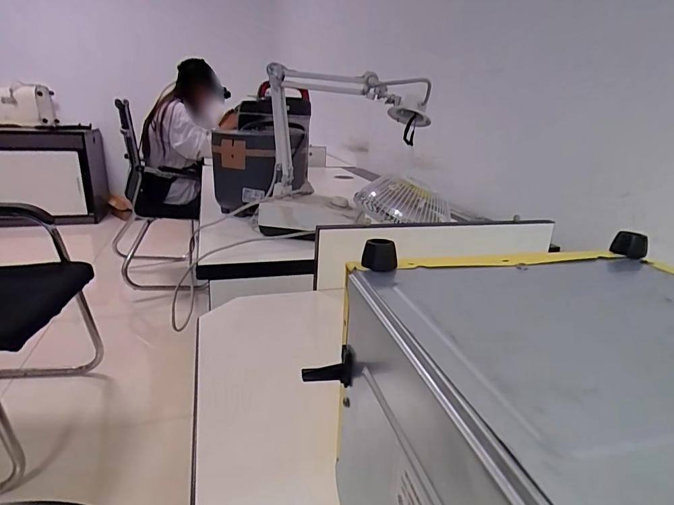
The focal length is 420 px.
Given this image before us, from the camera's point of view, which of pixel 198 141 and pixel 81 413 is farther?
pixel 198 141

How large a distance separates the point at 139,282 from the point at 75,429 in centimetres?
114.8

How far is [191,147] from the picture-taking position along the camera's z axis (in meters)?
2.14

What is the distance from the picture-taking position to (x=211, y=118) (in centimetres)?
252.9

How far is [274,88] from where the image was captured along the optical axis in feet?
2.61

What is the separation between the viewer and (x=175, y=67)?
2.31 m

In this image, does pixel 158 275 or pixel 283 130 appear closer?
pixel 283 130

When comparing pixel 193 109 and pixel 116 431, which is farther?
pixel 193 109

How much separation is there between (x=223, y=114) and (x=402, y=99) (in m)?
2.01

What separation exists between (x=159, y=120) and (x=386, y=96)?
1835 millimetres

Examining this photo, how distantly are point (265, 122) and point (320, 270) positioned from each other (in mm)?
621

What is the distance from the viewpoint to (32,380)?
157.3cm

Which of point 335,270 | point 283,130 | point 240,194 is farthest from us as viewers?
point 240,194

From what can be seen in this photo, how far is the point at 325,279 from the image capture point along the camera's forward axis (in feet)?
1.92

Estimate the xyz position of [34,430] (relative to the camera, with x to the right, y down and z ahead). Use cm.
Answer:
(-104.1, 61.4, 143.2)

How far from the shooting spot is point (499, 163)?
140.6cm

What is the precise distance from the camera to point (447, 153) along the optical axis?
130.5cm

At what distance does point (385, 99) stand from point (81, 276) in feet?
3.99

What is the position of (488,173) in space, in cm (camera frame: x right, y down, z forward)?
(53.5, -27.9, 146.4)

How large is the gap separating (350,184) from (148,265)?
5.524ft

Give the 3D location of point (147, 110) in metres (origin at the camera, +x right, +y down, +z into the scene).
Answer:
(-1.161, -0.868, 2.545)

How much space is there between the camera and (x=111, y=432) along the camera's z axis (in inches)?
55.35

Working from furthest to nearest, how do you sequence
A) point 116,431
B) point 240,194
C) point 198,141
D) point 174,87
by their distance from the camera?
1. point 174,87
2. point 198,141
3. point 116,431
4. point 240,194
